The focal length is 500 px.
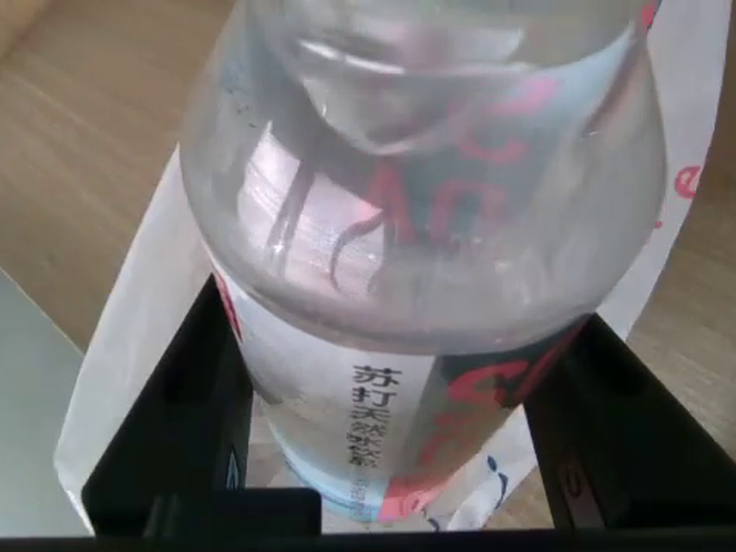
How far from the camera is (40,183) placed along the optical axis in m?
0.401

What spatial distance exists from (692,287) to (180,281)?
242 mm

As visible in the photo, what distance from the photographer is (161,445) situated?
0.071 metres

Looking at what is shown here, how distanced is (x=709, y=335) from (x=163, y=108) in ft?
1.309

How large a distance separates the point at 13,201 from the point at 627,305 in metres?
0.454

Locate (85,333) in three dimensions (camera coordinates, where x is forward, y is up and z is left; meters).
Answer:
(0.327, -0.039, 0.193)

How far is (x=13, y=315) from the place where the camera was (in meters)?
1.202

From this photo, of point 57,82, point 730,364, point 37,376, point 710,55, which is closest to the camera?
point 710,55

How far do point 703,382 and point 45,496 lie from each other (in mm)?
1208

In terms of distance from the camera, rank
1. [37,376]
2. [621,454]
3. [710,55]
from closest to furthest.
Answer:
1. [621,454]
2. [710,55]
3. [37,376]

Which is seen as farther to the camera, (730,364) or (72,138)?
(72,138)

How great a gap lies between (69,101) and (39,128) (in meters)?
0.036

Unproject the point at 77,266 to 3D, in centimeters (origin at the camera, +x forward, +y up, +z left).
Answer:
(35.4, 0.7, 21.5)

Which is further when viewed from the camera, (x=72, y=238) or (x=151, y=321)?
(x=72, y=238)

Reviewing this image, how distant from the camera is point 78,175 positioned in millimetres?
393

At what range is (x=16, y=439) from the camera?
106.4 centimetres

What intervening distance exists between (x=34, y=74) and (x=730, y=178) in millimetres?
575

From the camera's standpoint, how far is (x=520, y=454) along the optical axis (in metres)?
0.188

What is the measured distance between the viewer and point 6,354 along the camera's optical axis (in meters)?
1.159

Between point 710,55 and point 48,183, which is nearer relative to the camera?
point 710,55

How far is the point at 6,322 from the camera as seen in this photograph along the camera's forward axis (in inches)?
47.10

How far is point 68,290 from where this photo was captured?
34.7 centimetres

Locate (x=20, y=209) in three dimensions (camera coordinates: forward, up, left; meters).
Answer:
(0.394, 0.056, 0.289)
